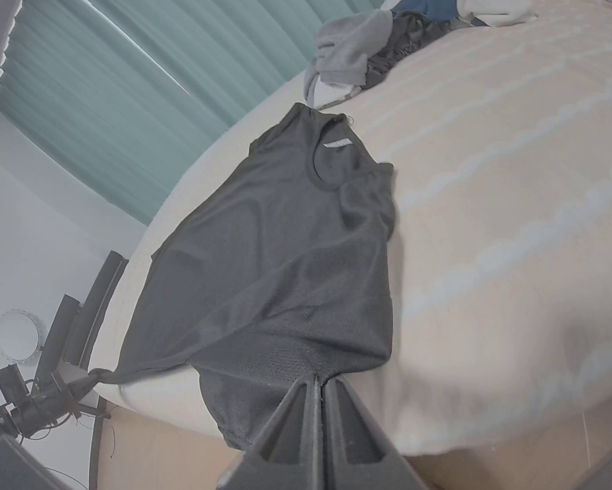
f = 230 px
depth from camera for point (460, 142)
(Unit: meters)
0.163m

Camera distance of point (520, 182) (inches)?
4.4in

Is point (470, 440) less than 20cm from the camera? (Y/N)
Y

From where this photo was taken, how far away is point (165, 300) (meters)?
0.364m

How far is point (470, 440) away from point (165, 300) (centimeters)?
44.3cm

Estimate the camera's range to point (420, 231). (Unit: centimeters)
14.4cm

